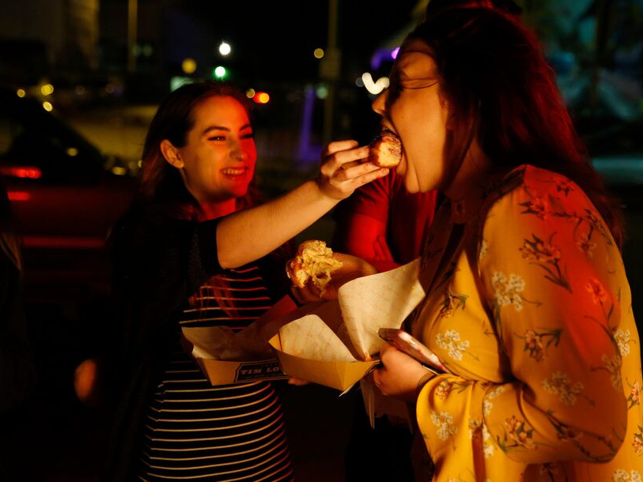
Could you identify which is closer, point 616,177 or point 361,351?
point 361,351

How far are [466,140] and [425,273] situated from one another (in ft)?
1.22

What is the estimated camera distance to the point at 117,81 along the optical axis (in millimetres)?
16567

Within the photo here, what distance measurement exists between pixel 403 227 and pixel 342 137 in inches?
648

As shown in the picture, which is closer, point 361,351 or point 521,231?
point 521,231

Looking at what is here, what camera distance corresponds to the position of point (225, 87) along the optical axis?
2978 millimetres

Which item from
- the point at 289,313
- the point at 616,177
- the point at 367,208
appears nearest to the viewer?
the point at 289,313

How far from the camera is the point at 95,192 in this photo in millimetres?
6308

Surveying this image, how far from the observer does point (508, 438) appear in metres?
1.72

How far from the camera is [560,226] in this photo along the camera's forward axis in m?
1.69

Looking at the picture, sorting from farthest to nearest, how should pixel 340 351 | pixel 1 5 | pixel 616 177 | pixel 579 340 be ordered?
pixel 1 5, pixel 616 177, pixel 340 351, pixel 579 340

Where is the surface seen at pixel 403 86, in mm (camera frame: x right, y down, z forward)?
(225, -423, 2100)

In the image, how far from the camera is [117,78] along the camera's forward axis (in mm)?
16692

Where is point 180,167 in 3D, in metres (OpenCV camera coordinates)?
(-0.53, -0.28, 2.91)

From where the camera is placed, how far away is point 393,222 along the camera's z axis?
10.2 ft

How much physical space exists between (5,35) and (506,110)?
39.6 metres

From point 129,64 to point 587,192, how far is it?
42.1 m

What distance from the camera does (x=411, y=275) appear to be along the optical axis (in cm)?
202

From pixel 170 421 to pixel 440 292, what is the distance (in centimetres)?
110

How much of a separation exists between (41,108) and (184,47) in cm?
5191

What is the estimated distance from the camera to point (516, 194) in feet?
5.73

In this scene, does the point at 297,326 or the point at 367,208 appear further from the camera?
the point at 367,208

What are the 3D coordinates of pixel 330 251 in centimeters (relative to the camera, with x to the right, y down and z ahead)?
(3, 3, 235)
